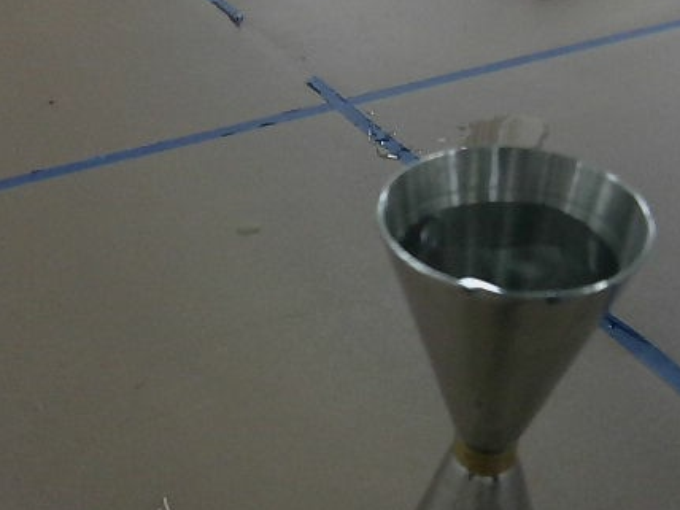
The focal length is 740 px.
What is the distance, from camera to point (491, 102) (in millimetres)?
434

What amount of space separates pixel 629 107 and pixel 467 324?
35.3 cm

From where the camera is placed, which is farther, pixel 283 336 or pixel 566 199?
pixel 283 336

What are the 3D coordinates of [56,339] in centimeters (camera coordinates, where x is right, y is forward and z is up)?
(-10.5, 28.3, -3.2)

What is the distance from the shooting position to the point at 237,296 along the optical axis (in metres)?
0.30

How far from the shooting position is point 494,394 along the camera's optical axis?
135mm

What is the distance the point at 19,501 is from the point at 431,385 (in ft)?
0.44

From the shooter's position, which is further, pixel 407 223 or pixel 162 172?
pixel 162 172

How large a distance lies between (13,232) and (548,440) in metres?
0.25

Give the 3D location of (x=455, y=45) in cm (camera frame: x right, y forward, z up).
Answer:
(7.9, 50.8, 14.2)

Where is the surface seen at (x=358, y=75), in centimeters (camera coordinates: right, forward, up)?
(1.2, 47.0, 11.2)

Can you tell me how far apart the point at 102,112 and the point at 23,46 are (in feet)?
0.41

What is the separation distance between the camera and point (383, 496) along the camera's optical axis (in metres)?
0.22

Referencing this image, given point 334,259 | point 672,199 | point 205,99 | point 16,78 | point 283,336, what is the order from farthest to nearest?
point 16,78 → point 205,99 → point 672,199 → point 334,259 → point 283,336

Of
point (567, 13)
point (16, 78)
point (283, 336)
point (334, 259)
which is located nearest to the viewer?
point (283, 336)

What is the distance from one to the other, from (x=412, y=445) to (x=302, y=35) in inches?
14.35

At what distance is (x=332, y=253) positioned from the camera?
321 millimetres

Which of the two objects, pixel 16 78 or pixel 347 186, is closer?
pixel 347 186

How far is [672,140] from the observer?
391 mm

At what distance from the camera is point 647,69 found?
470mm

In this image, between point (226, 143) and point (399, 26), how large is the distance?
0.20 m

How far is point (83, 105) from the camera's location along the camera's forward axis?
44.6 centimetres

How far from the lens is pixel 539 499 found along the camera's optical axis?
8.45 inches
